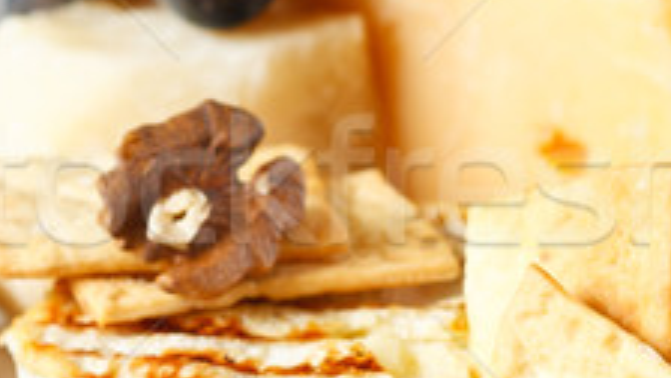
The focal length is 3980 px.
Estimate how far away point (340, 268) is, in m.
0.666
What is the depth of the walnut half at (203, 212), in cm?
65.6
